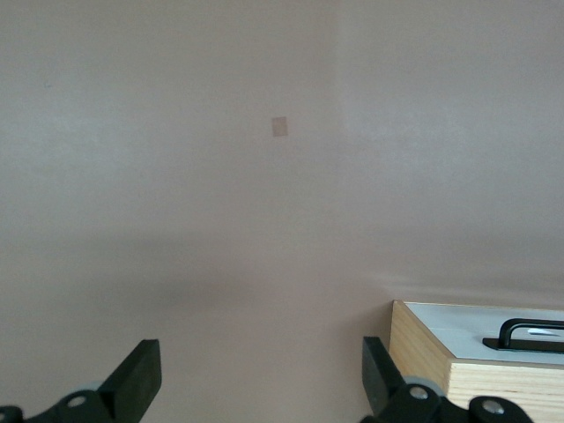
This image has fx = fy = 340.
Does reaching the handle at [504, 343] mean moving the hand left or right?
=> For the handle at [504, 343], it's right.
Teleop check — nudging the hand 50 centimetres forward, would it still be short of the handle at [504, 343]?
=> no
